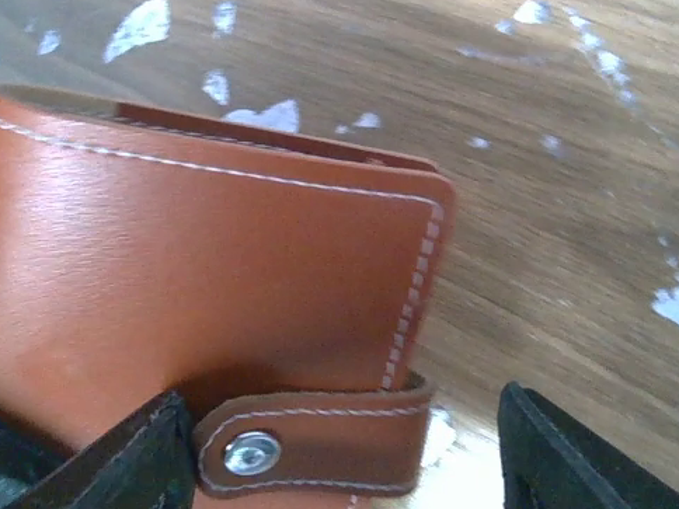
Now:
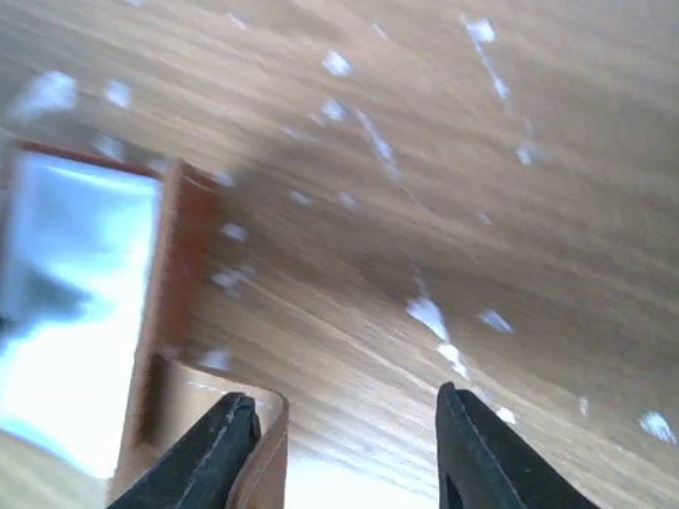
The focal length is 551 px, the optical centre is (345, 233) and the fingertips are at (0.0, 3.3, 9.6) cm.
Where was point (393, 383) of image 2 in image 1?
[622, 408]
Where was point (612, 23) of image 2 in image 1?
out of view
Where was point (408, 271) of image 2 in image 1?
[654, 247]
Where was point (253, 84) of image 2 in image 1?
out of view
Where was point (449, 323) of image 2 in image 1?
out of view
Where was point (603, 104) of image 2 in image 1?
out of view
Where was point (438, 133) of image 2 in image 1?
out of view
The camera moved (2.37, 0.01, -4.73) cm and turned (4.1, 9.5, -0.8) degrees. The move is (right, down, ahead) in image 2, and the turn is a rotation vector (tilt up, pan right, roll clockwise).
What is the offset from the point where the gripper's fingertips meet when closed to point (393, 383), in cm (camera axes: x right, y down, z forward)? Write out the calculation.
In image 1: (622, 408)
Lens distortion: small
With the camera's turn undone = (622, 408) rotated by (-4.1, -9.5, 0.8) degrees = (518, 443)
Shift in x = 518 - 393 = 125 px
Pixels from centre = 518 - 345 = 173 px
Depth = (focal length · move right - pixels from centre · move ahead) / shift = (551 · 2.37 - 173 · (-4.73)) / 125 = (1305.87 - (-818.29)) / 125 = 2124.16 / 125 = 17.0 cm
Right of the camera = (x - centre x) · depth / focal length = (393 - 345) · 17.0 / 551 = 1.5 cm
Down from the camera = (y - centre y) · depth / focal length = (383 - 233) · 17.0 / 551 = 4.6 cm
Offset = (right, down, depth) - fingertips = (1.5, 4.6, 17.0) - (0.0, 3.3, 9.6) = (1.5, 1.3, 7.4) cm
Between the fingers? no
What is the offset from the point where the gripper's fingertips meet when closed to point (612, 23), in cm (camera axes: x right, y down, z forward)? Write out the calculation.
In image 1: out of view, so can't triangulate
Depth by eye ≈ 15.5 cm
Right of the camera = (x - centre x) · depth / focal length = (612 - 345) · 15.5 / 551 = 7.5 cm
Down from the camera = (y - centre y) · depth / focal length = (23 - 233) · 15.5 / 551 = -5.9 cm
Offset = (right, down, depth) - fingertips = (7.5, -5.9, 15.5) - (0.0, 3.3, 9.6) = (7.5, -9.2, 5.9) cm
Between the fingers? no
